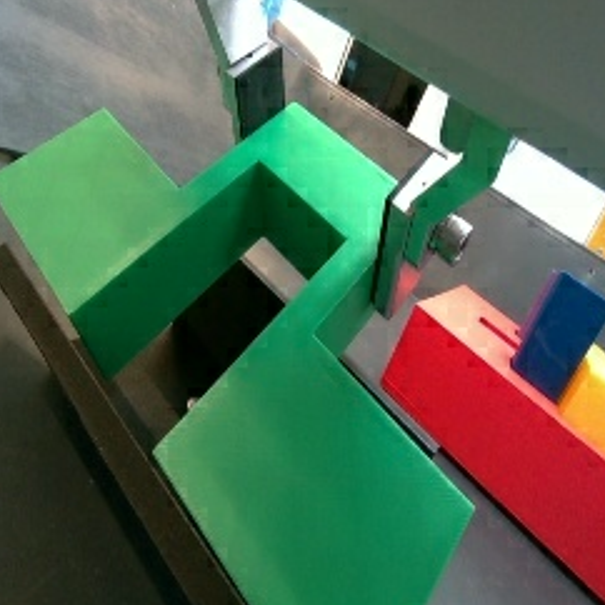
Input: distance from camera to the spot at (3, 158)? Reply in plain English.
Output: The distance between the camera and the spot at (3, 158) comes out to 23.1 cm.
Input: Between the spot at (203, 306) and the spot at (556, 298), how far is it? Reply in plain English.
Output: Measured point to point, the spot at (556, 298) and the spot at (203, 306) are 21.3 cm apart.
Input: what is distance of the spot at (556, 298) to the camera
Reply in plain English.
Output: In this image, the depth of the spot at (556, 298) is roughly 24.2 cm.
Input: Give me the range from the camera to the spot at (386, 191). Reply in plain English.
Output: The spot at (386, 191) appears at a camera distance of 13.8 cm.
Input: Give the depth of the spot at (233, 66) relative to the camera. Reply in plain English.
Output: The spot at (233, 66) has a depth from the camera of 13.9 cm.
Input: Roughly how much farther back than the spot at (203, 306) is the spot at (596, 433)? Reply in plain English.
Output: Subtracting the depth of the spot at (203, 306) from that of the spot at (596, 433) gives 4.2 cm.
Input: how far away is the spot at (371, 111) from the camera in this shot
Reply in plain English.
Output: Seen from the camera, the spot at (371, 111) lies at a depth of 58.6 cm.
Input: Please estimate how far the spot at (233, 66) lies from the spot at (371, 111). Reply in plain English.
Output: The distance from the spot at (233, 66) to the spot at (371, 111) is 48.9 cm.
